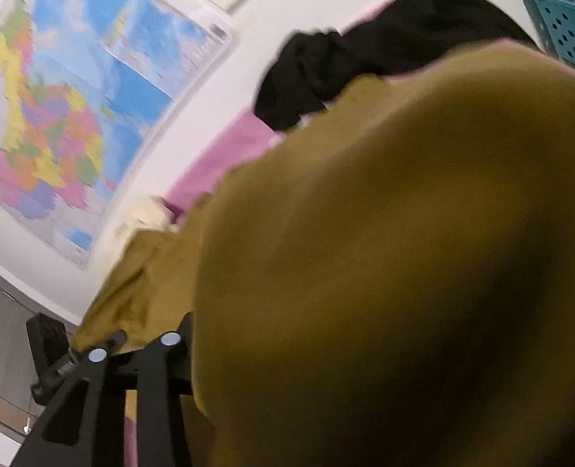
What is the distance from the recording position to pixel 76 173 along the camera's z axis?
1.480 ft

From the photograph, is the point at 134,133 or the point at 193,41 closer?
the point at 193,41

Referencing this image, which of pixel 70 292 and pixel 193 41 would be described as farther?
pixel 70 292

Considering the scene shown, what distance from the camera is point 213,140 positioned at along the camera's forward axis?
1.450ft

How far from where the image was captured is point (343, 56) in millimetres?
217

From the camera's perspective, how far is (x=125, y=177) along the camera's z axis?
485 mm

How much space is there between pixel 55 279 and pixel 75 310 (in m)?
0.412

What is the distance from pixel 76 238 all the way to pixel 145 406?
0.849 metres

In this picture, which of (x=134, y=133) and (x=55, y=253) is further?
(x=55, y=253)

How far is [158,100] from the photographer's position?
14.64 inches

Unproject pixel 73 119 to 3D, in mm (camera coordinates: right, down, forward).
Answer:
(-443, -242, 353)

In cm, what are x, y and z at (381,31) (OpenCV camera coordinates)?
(9.6, -19.5, 17.8)

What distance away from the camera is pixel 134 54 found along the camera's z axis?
0.301 m

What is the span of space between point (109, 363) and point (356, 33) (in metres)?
0.314

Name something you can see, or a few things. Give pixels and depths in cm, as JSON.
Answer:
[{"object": "map", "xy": [75, 105], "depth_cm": 33.2}]

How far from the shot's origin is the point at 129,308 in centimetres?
30.0

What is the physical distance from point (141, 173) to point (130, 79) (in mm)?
214

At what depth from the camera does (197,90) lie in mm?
371
